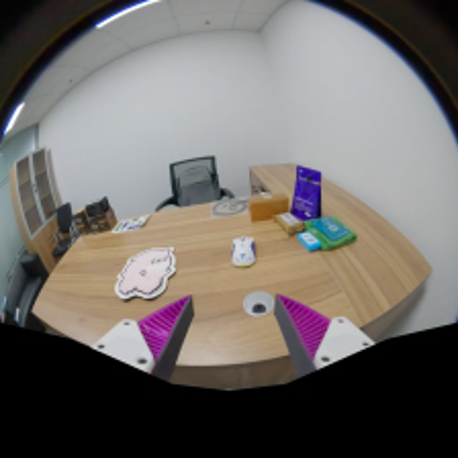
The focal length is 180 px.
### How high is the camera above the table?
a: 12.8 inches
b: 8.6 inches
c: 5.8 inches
a

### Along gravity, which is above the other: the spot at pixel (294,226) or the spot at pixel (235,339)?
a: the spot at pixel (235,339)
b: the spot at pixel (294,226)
b

